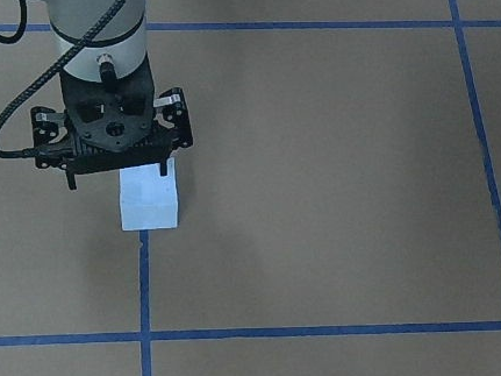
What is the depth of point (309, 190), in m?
0.917
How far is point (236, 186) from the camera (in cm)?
91.0
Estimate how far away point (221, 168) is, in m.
0.917
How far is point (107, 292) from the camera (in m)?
0.852
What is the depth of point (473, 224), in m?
0.903
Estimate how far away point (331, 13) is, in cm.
101.8
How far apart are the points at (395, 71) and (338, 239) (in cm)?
24.5
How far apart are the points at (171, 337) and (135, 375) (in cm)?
5.5
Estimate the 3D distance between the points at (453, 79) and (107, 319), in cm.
51.4
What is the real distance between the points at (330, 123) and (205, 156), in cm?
16.0
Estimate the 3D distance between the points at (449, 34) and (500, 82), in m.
0.089
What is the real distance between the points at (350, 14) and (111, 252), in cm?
43.8
